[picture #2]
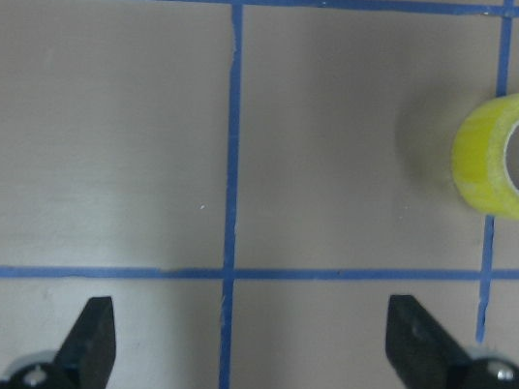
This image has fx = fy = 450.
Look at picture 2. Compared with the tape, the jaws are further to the left in the image.
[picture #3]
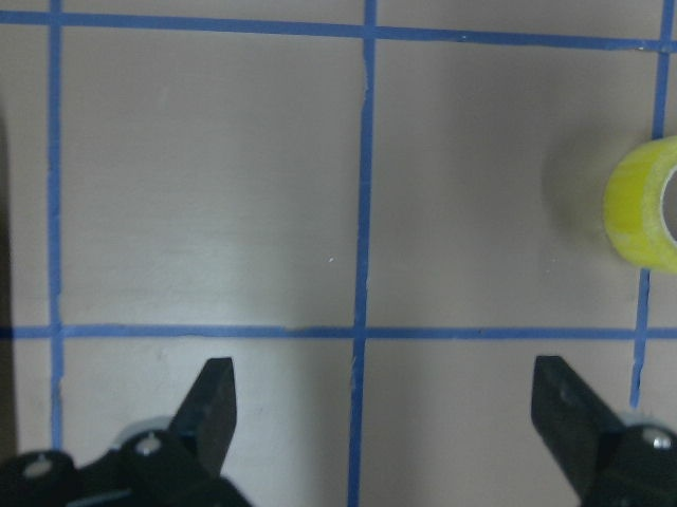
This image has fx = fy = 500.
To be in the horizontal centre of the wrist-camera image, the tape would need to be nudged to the left.
